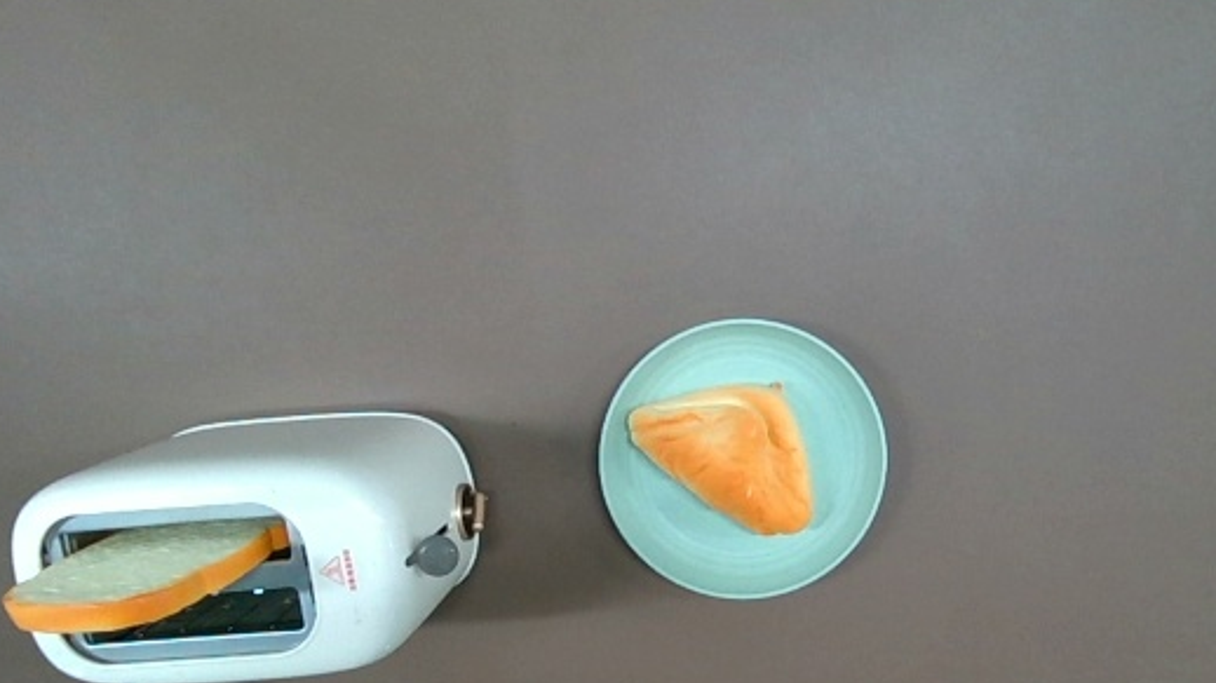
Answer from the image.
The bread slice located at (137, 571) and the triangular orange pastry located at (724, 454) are 0.340 meters apart.
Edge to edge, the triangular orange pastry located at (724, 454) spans 0.092 meters.
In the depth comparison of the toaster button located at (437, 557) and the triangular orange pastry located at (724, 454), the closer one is the toaster button.
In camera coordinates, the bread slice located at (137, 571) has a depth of 0.465 meters.
